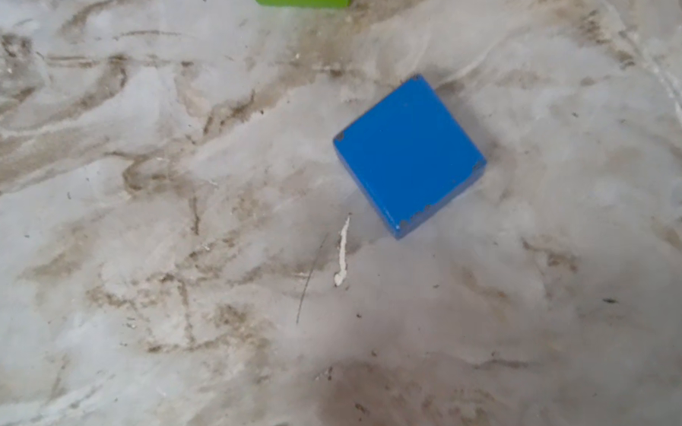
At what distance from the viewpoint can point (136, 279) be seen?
152mm

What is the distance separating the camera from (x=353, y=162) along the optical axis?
0.136 meters

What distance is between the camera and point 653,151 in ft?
0.468

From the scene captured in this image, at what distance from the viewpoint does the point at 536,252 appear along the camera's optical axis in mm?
141

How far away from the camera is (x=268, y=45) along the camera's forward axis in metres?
0.163

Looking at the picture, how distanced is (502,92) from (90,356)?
0.141 m

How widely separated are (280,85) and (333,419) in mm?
94

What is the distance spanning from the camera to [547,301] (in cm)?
13.8

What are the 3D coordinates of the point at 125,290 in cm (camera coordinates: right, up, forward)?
(-6.4, -2.2, 15.2)

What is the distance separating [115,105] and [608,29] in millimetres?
151

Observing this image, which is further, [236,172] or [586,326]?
[236,172]

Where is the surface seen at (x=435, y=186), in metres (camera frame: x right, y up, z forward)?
(0.025, 0.006, 0.132)

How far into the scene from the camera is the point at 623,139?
0.474 ft

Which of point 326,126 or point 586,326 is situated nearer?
point 586,326

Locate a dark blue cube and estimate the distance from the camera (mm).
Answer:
(408, 154), 135 mm

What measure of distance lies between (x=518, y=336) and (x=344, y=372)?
0.049m

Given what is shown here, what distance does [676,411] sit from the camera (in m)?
0.128
